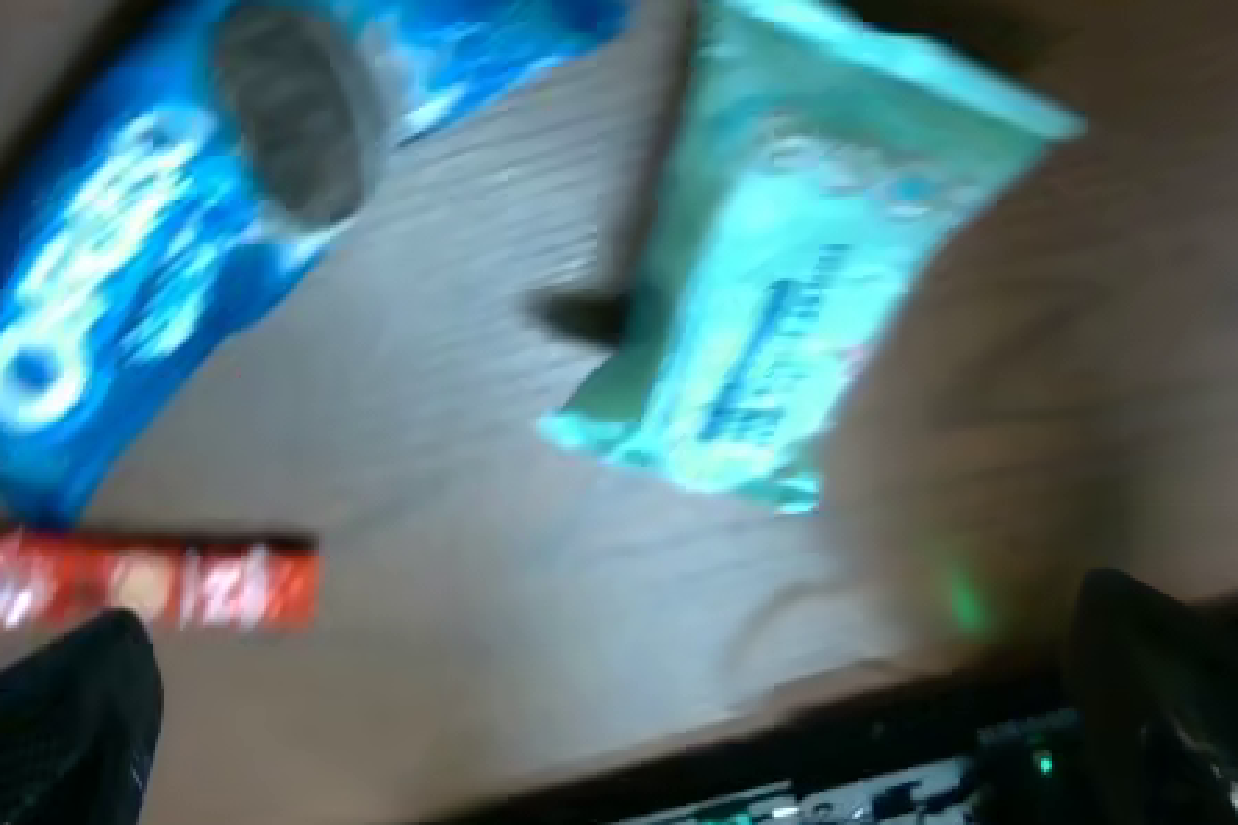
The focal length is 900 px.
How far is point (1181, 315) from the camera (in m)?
0.265
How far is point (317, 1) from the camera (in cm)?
15.5
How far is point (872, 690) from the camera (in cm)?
37.0
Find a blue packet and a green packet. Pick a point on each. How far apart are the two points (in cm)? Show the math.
Blue packet: pixel (137, 251), depth: about 18.3 cm
Green packet: pixel (859, 137), depth: about 18.9 cm
Difference across the image: about 15.1 cm
Depth difference = 18.9 - 18.3 = 0.6 cm
Straight-line distance = sqrt(difference across the image^2 + depth difference^2) = sqrt(15.1^2 + 0.6^2) = 15.1 cm
